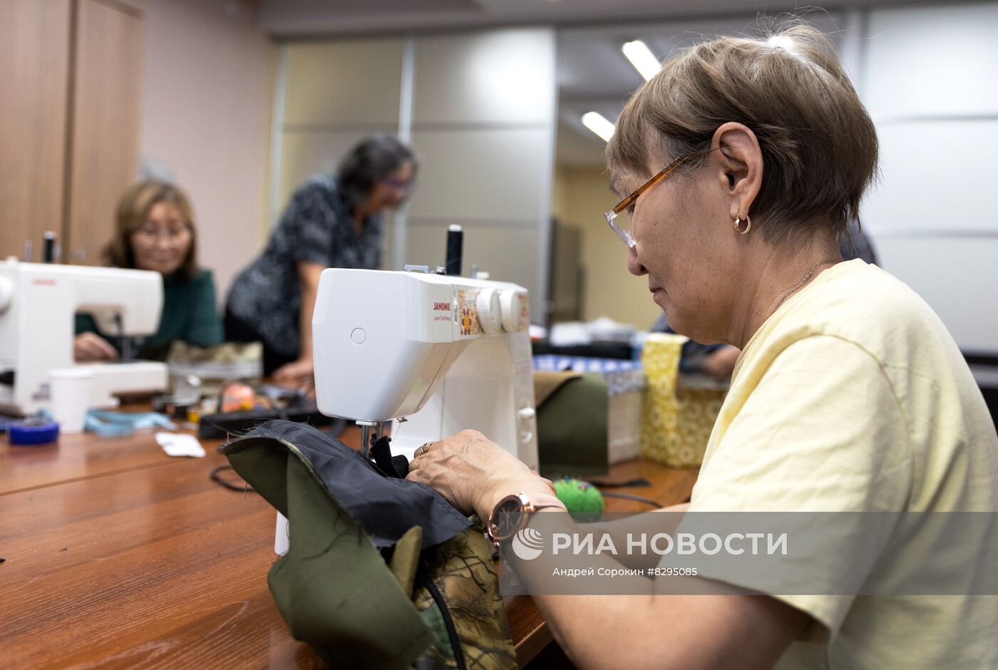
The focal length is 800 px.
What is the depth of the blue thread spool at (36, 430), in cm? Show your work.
Endpoints: (7, 433), (59, 431)
Real size ≈ 10.5 cm
Size in the image = sqrt((59 - 7)^2 + (433 - 431)^2) = 52 px
Depth = focal length * real size / size in the image = 800 * 10.5 / 52 = 161.5 cm
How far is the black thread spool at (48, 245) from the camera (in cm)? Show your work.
Endpoints: (50, 231), (48, 263)
Real size ≈ 9.3 cm
Size in the image = sqrt((50 - 48)^2 + (263 - 231)^2) = 32 px
Depth = focal length * real size / size in the image = 800 * 9.3 / 32 = 232.5 cm
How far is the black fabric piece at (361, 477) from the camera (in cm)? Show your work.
Endpoints: (249, 430), (445, 541)
Real size ≈ 22.5 cm
Size in the image = sqrt((445 - 249)^2 + (541 - 430)^2) = 225 px
Depth = focal length * real size / size in the image = 800 * 22.5 / 225 = 80.0 cm
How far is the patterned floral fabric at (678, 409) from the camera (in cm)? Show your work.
Endpoints: (680, 335), (680, 467)
Real size ≈ 29.4 cm
Size in the image = 467 - 335 = 132 px
Depth = focal length * real size / size in the image = 800 * 29.4 / 132 = 178.2 cm
